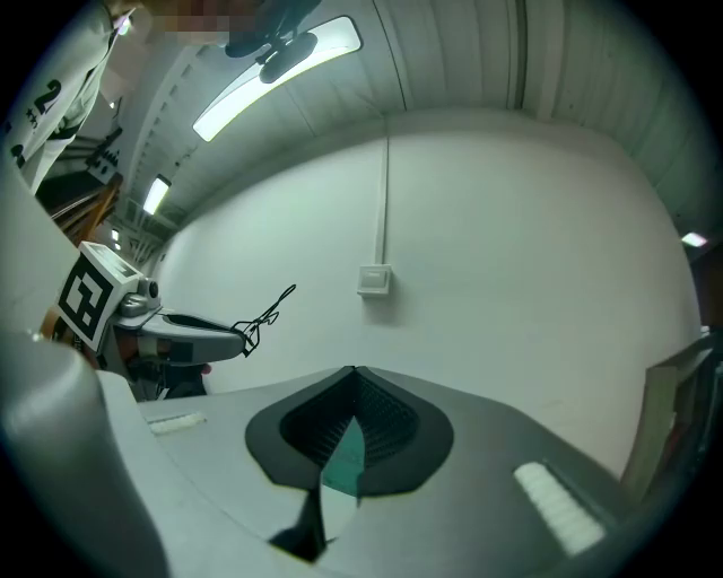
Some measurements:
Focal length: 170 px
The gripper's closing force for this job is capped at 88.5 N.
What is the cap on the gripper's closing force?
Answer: 88.5 N
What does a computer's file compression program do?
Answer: It makes files take up less storage space by encoding their data more efficiently.
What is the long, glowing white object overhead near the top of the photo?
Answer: A ceiling light
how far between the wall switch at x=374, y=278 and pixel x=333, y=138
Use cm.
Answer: about 110.8 centimetres
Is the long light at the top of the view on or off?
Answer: The light is on.
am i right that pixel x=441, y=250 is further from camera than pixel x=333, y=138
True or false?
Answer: false
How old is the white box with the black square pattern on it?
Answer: The photo can't show how old that box is.
